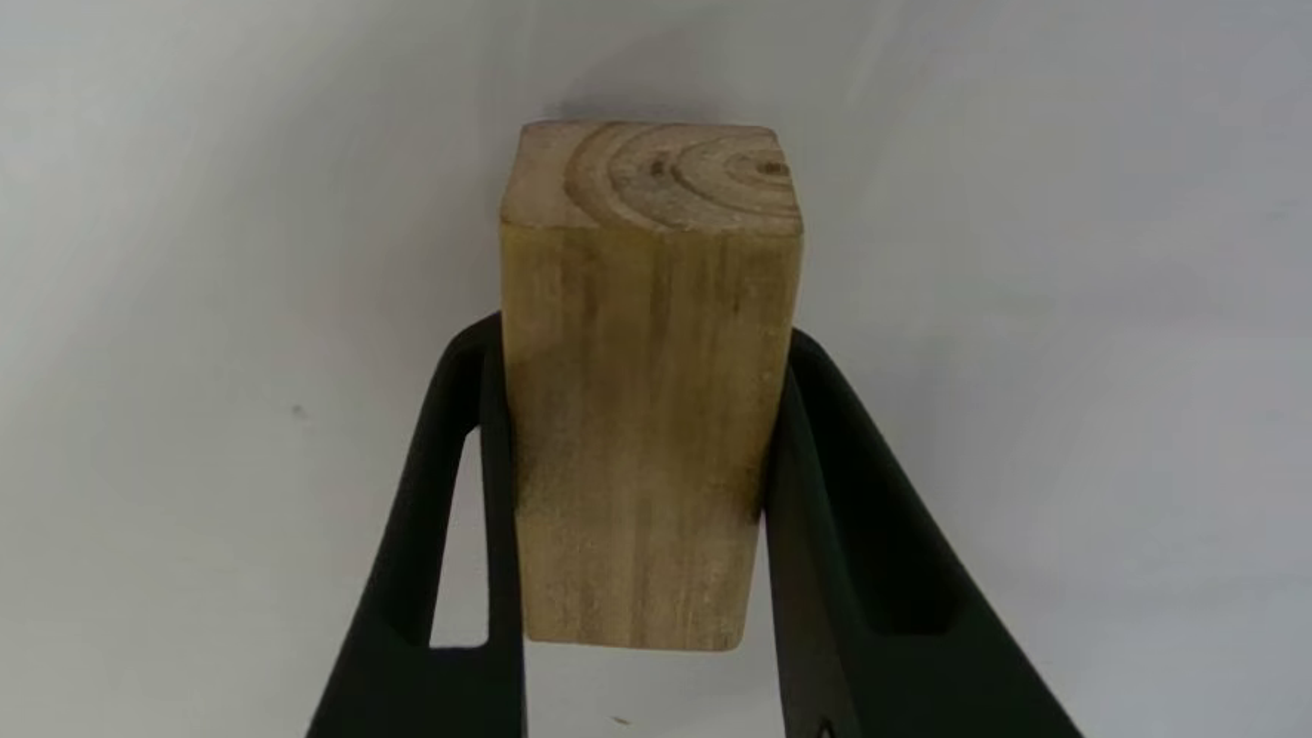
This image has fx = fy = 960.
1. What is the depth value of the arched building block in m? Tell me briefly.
I'd estimate 0.101m.
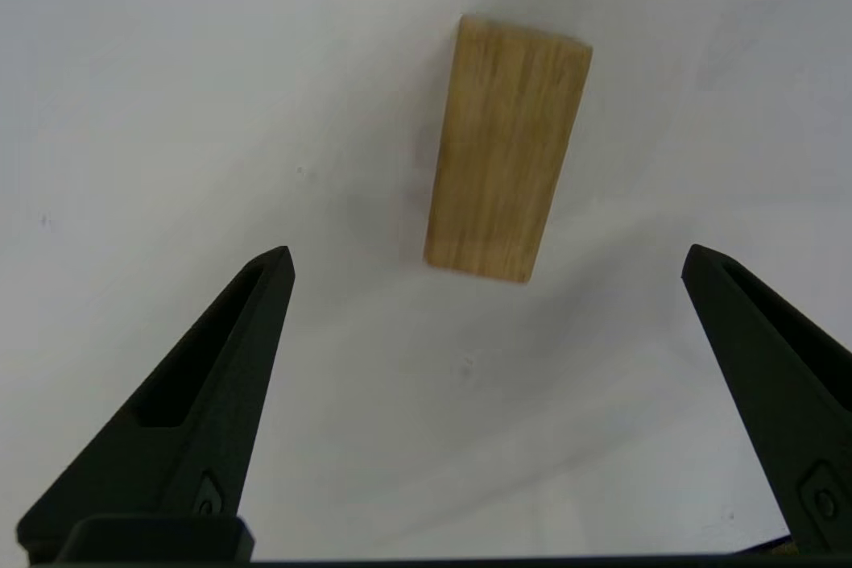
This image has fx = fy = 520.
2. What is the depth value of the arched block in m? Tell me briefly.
I'd estimate 0.122m.
